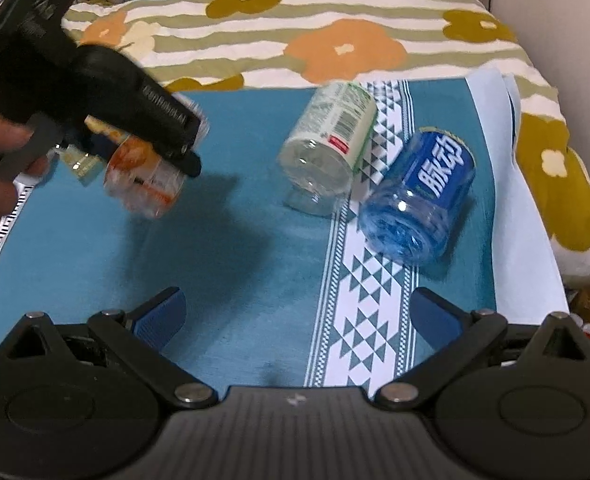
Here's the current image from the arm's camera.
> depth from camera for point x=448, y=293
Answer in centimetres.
24.0 cm
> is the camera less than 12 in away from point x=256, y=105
no
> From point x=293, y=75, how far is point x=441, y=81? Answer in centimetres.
42.1 cm
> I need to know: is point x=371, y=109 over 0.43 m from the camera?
no
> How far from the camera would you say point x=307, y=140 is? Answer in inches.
10.0 in
